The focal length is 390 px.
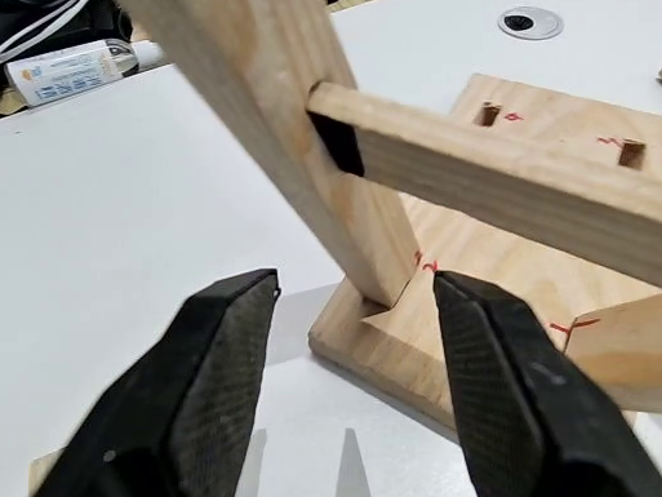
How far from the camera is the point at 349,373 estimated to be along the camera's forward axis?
19.4cm

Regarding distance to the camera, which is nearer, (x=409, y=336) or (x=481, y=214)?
(x=481, y=214)

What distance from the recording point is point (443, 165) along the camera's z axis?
0.082 metres

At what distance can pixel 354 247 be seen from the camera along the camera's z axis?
13.6cm

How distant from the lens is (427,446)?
0.171m

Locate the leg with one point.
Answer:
(257, 66)

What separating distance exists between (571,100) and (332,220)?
23.4 centimetres

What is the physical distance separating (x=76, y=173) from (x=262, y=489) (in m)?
0.267

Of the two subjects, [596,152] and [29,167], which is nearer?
[596,152]

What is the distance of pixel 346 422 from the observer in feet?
0.593

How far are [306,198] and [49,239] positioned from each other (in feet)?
0.794

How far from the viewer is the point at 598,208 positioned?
7.0 cm

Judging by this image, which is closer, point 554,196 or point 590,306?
point 554,196

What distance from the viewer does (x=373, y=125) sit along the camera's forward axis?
0.085 meters

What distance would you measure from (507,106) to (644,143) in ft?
0.280

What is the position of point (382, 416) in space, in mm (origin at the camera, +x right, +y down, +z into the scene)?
(24, 80, 180)

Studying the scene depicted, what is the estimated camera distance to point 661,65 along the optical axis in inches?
12.28

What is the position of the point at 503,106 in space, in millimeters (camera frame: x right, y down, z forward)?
(118, -97, 266)
